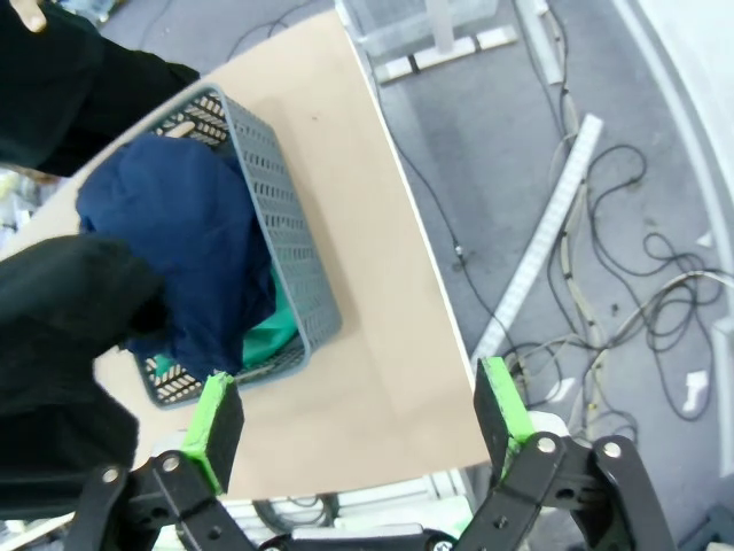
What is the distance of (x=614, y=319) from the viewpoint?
3.952 feet

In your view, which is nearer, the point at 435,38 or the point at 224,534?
the point at 224,534

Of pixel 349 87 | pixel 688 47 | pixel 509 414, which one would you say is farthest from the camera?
pixel 688 47

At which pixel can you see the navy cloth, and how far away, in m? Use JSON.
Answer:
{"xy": [184, 230], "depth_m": 0.316}

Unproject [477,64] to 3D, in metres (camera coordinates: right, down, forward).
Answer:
(0.371, -0.735, 1.236)

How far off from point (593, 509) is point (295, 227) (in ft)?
1.303

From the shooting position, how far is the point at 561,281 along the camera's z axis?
1.244 metres

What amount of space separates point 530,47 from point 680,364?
3.932 ft

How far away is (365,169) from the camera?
46.4 cm

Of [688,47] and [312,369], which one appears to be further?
[688,47]

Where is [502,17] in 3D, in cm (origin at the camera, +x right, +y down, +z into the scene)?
(47.1, -92.2, 118.9)

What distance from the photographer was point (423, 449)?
0.476 m

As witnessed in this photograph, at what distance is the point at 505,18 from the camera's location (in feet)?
3.896

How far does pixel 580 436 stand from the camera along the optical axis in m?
1.260

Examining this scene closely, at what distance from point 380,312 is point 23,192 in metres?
2.429

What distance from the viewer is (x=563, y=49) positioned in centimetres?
115.2

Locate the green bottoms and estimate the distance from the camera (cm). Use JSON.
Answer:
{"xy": [274, 332], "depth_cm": 45.9}

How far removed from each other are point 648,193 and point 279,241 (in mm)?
1280

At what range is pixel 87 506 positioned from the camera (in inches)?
2.90

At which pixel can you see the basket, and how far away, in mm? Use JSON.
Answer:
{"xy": [293, 269], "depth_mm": 391}
